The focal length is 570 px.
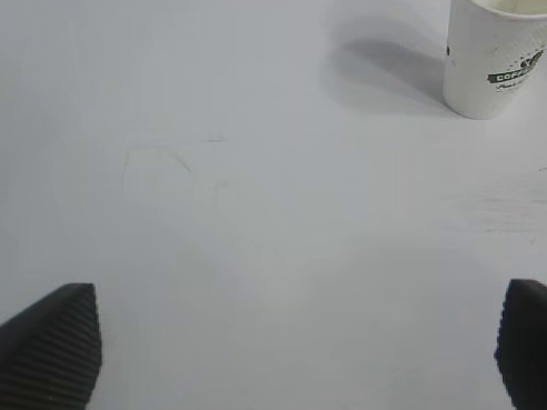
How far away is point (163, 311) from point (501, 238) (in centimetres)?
22.5

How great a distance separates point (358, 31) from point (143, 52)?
184 millimetres

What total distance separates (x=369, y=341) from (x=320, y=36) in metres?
0.269

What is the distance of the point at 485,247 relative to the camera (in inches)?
14.73

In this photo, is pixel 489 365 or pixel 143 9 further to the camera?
pixel 143 9

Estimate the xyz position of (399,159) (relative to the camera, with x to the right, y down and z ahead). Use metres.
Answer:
(0.093, -0.033, 0.416)

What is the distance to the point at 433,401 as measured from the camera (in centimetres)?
32.6

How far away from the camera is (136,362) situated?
350 millimetres

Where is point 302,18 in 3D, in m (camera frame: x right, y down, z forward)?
(0.026, -0.165, 0.501)

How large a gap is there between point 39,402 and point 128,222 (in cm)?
30.6

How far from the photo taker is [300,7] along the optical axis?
1.672ft

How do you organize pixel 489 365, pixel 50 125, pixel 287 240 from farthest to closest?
pixel 50 125
pixel 287 240
pixel 489 365

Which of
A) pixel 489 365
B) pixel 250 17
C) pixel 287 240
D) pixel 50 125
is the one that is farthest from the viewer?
pixel 250 17

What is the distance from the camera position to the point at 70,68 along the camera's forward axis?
0.483 metres

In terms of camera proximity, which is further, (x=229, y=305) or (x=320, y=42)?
(x=320, y=42)

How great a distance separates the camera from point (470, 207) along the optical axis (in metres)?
0.391

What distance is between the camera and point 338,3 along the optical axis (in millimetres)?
509

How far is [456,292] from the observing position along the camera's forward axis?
1.179 ft

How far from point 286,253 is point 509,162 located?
17.7cm

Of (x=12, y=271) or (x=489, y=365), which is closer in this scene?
(x=489, y=365)

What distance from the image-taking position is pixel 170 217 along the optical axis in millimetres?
401

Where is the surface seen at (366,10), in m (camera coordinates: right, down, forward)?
(0.083, -0.173, 0.503)

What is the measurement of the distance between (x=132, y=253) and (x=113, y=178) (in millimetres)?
65
